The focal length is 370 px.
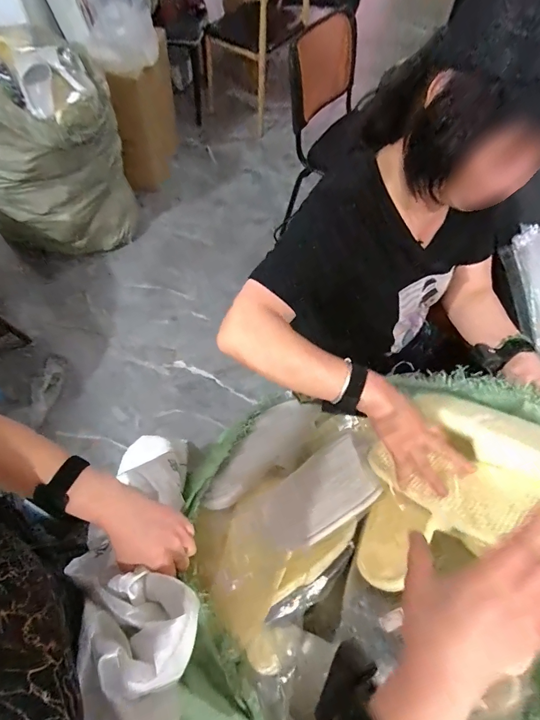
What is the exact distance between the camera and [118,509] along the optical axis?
0.401 m

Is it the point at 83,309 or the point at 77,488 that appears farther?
the point at 83,309

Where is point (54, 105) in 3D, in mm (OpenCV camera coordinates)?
(-688, -790, 1212)

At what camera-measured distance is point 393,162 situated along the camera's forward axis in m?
0.627

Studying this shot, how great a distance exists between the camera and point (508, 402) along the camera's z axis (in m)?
0.675

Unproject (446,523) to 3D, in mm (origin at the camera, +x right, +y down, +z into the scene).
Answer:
(251, 240, 530)

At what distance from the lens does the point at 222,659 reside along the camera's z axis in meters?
0.388

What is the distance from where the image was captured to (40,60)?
1242mm

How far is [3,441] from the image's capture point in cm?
39.1

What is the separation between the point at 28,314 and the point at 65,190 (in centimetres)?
64.9

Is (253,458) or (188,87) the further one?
(188,87)

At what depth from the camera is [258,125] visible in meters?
2.172

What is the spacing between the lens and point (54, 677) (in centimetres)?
21.4

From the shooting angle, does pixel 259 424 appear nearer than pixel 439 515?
No

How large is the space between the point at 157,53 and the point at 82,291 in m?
1.031

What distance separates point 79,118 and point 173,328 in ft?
2.639

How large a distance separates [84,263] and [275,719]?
6.252 feet

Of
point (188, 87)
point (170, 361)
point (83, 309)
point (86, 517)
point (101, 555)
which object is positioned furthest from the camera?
point (188, 87)

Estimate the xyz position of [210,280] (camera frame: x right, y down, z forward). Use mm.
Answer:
(-327, -400, 1995)

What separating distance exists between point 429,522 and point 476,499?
0.238ft

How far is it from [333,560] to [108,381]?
1341mm

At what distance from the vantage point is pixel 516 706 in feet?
1.472

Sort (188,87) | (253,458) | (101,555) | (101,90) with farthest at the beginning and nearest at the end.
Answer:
(188,87) → (101,90) → (253,458) → (101,555)
